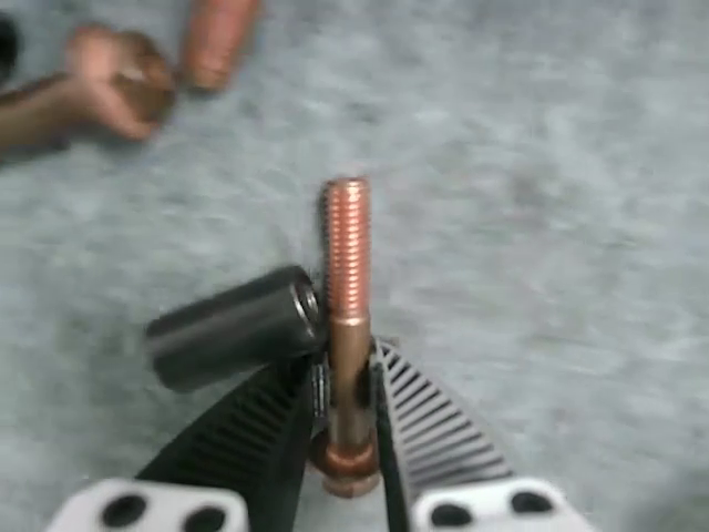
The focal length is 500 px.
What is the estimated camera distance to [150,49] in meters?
0.091

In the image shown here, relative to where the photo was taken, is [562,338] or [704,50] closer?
[704,50]

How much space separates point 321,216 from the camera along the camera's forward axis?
0.106 metres

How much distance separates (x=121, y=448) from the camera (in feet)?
0.434

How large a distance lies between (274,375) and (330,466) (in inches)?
1.18

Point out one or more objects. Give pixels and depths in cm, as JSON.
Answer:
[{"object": "black sleeve", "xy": [234, 328], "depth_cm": 11.3}, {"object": "copper bolt", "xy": [346, 278], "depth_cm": 10.9}]

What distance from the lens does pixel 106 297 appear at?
11.5 centimetres

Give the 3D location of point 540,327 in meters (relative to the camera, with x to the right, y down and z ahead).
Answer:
(0.043, 0.014, 0.117)

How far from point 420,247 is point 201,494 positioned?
6.3 centimetres

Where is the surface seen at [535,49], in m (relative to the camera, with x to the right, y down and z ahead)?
(0.034, -0.041, 0.095)

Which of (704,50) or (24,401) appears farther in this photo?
(24,401)

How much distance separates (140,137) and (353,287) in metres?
0.052

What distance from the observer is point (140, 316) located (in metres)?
0.116

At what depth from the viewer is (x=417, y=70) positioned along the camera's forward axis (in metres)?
0.094

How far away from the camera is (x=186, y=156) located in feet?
0.333

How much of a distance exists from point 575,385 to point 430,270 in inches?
1.97

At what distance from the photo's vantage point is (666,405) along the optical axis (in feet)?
0.418

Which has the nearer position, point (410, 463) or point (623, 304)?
point (410, 463)
